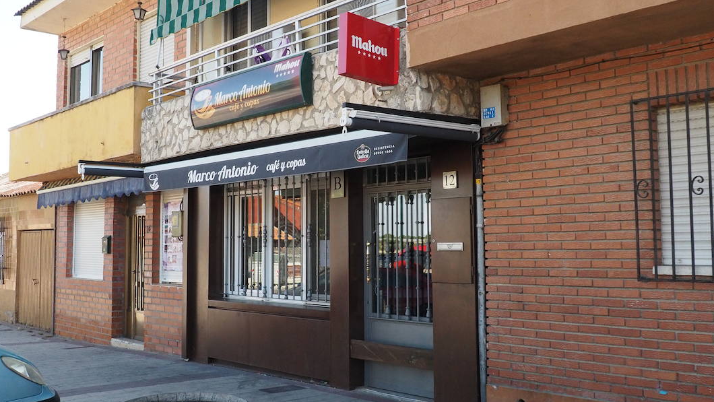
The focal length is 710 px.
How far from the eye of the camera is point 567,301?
6.69 m

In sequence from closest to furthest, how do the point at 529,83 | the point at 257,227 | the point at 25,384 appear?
the point at 25,384 → the point at 529,83 → the point at 257,227

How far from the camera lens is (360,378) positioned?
29.0ft

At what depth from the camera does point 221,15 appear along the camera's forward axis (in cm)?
1112

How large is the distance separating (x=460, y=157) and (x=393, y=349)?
2.37 m

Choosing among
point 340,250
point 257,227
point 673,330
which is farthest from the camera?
point 257,227

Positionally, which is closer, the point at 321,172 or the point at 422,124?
the point at 422,124

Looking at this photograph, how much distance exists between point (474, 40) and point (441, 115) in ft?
2.83

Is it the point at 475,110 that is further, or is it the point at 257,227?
the point at 257,227

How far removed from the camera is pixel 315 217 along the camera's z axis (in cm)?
970

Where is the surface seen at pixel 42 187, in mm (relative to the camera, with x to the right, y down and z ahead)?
(-6962, -296, 15235)

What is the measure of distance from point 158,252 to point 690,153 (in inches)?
350

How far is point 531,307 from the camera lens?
6962mm

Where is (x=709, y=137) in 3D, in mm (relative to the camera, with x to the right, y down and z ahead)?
(2928, -534, 6032)

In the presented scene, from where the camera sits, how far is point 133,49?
12917 millimetres

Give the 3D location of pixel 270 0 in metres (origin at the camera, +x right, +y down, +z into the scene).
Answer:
(-1.29, -3.00, 10.43)

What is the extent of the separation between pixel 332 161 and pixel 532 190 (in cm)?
214

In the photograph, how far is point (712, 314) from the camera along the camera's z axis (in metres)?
5.80

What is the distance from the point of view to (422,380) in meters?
8.20

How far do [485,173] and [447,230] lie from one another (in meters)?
0.75

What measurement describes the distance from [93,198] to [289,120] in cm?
601

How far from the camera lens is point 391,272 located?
8723 mm

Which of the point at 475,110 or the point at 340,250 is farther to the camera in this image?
the point at 340,250
